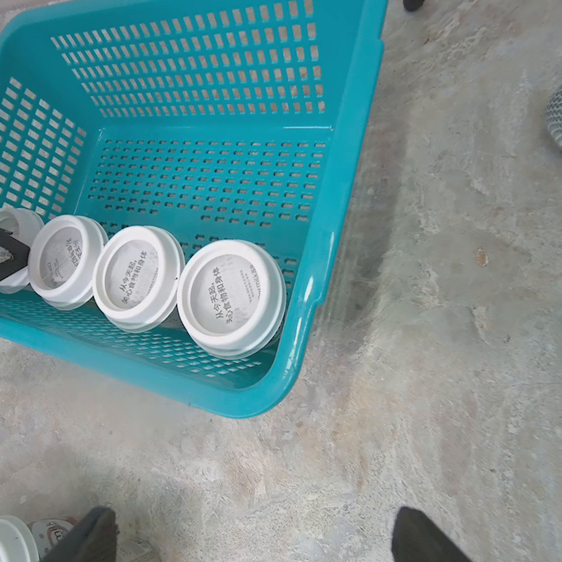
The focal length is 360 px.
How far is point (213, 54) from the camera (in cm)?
29.1
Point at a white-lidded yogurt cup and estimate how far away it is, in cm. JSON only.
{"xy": [138, 268], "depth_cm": 27.2}
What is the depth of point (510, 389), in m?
0.23
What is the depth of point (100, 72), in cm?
34.6
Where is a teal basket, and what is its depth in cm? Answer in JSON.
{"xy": [170, 104], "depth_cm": 35.4}
